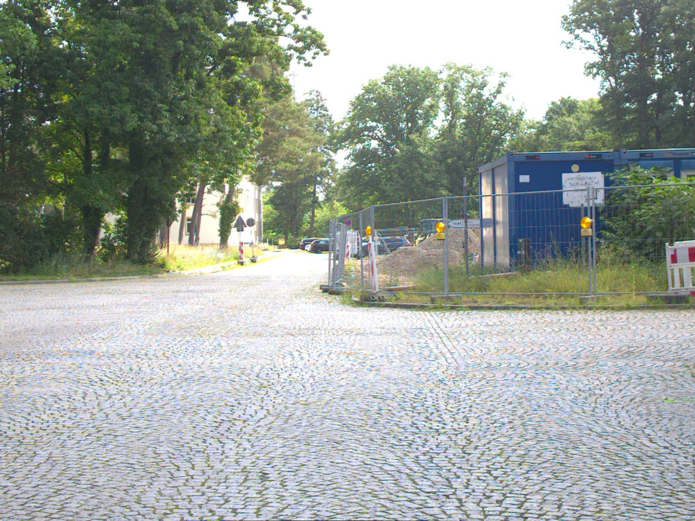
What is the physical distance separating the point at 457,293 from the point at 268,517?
813 inches

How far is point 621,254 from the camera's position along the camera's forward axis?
29662 millimetres

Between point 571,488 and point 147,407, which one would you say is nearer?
point 571,488

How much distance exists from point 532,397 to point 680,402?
135 centimetres

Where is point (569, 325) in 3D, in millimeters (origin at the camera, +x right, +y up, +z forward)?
(3350, -971, 22529)

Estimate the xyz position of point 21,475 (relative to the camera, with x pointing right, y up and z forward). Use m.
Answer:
(-2.03, -1.33, 9.24)

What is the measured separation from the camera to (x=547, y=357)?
17925mm

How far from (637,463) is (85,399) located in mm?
5526

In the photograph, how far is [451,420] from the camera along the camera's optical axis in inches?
473

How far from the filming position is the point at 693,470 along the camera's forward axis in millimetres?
9680

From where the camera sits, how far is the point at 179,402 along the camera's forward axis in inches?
525

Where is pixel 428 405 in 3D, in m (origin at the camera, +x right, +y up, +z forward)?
(0.72, -1.26, 13.09)

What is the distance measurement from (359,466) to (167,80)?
52.9 m

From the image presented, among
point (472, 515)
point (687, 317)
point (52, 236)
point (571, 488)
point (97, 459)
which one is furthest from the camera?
point (52, 236)

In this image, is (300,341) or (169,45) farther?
(169,45)

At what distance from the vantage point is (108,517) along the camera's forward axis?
7.88 meters

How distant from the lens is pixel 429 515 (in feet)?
26.3

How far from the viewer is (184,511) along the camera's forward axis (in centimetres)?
806

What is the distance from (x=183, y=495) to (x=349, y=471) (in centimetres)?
123

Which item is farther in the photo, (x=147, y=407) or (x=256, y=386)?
(x=256, y=386)

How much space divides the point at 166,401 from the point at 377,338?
306 inches

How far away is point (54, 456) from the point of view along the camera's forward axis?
32.6ft

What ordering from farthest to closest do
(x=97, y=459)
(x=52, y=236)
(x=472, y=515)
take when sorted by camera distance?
(x=52, y=236)
(x=97, y=459)
(x=472, y=515)
